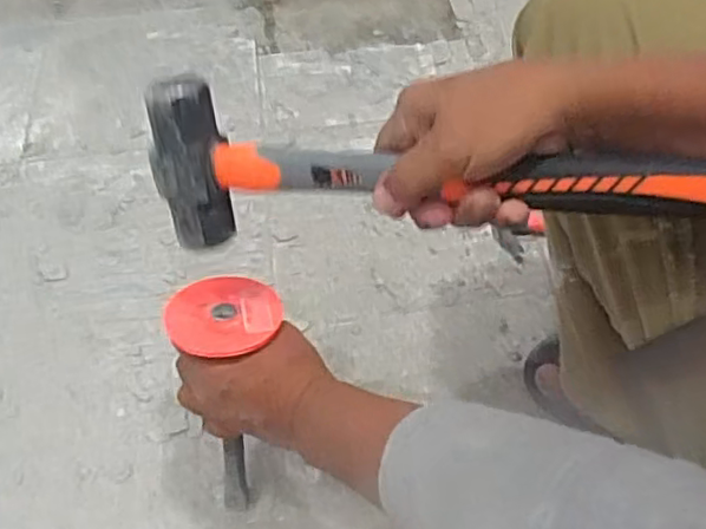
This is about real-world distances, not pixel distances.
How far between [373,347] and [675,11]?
0.44 meters

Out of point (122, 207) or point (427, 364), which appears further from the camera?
point (122, 207)

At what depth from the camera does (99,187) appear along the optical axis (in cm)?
90.3

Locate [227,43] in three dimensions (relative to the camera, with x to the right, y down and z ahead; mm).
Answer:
(-183, -326, 1079)

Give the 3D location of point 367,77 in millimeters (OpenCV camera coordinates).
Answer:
(22, -262, 1014)

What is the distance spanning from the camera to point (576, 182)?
377mm

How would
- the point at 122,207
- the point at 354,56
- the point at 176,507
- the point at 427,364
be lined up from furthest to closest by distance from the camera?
1. the point at 354,56
2. the point at 122,207
3. the point at 427,364
4. the point at 176,507

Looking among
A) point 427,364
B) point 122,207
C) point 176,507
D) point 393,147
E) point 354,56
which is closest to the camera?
point 393,147

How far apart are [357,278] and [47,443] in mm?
337

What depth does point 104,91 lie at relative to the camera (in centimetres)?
101.7

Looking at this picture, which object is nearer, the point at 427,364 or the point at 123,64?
the point at 427,364

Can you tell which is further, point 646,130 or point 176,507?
point 176,507

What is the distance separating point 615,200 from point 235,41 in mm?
820

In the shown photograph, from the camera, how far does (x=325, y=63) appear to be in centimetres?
103.4

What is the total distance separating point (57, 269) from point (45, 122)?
0.25m

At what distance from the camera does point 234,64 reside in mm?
1046

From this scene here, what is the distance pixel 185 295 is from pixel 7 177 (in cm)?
51.8

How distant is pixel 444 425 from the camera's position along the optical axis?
1.244ft

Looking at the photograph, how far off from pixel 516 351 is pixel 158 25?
736 millimetres

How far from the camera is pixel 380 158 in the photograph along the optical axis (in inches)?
16.53

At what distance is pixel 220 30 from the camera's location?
1.10 m

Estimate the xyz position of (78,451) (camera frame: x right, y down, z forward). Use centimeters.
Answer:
(-25.1, 17.2, 69.5)

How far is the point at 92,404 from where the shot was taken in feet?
2.38
